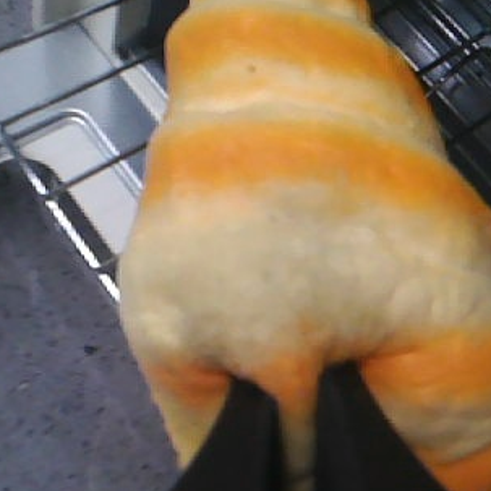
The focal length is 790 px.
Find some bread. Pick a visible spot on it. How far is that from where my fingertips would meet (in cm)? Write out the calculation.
Where the fingertips would meet: pixel (302, 427), depth: about 11.7 cm
Bread: pixel (315, 221), depth: about 10.7 cm
Ahead = object depth - fingertip depth = 10.7 - 11.7 = -1.0 cm
Right of the fingertips: about 0.2 cm
Down from the fingertips: about -3.1 cm
Distance = sqrt(ahead^2 + right^2 + down^2) = sqrt((-1.0)^2 + 0.2^2 + (-3.1)^2) = 3.3 cm
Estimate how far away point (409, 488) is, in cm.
8.0
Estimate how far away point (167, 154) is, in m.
0.121
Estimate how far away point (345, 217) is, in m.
0.108
